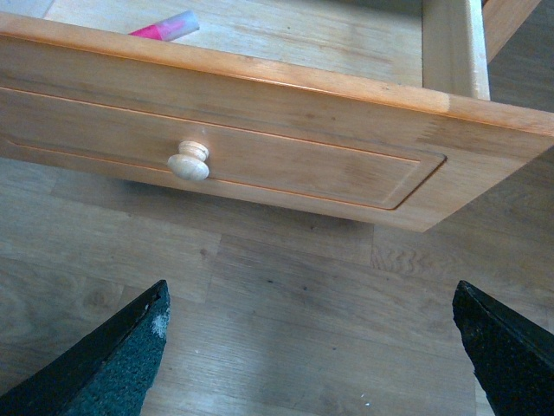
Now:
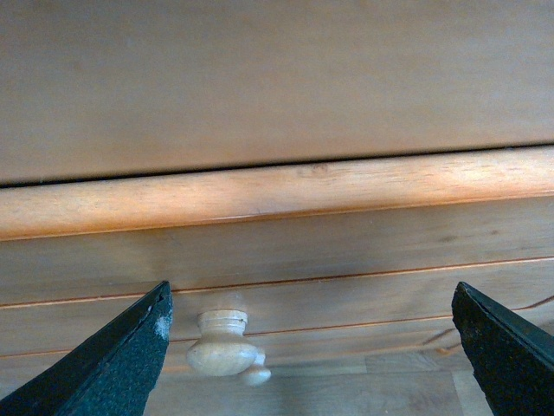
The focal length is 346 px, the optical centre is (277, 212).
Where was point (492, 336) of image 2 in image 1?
on the gripper
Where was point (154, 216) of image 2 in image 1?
out of view
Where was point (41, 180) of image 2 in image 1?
out of view
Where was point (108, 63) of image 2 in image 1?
out of view
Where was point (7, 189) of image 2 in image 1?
out of view
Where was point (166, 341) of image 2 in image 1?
on the gripper
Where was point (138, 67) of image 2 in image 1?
out of view
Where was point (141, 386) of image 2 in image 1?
on the gripper
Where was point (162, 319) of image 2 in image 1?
on the gripper
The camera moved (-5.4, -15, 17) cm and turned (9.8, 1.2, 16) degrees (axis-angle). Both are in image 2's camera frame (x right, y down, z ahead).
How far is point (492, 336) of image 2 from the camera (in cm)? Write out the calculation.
Match in image 1: it moves with the camera, so can't triangulate
Estimated depth ≈ 8.2 cm
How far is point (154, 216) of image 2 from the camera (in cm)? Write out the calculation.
Match in image 1: out of view, so can't triangulate
Estimated depth ≈ 7.0 cm
